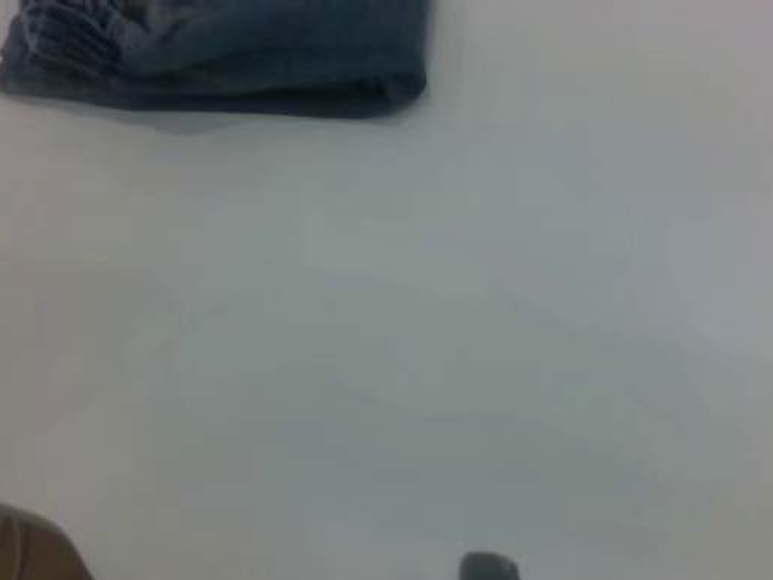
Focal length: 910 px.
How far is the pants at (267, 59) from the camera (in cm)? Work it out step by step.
Physical size ≈ 26.2 cm
Opposite edges: (0, 59), (425, 59)
Size in pixels = 425 − 0 = 425 px
Distance from the camera = focal length × physical size / size in pixels = 910 × 26.2 / 425 = 56.1 cm
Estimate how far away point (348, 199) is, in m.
0.51
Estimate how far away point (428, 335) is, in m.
0.46
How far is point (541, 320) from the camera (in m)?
0.46
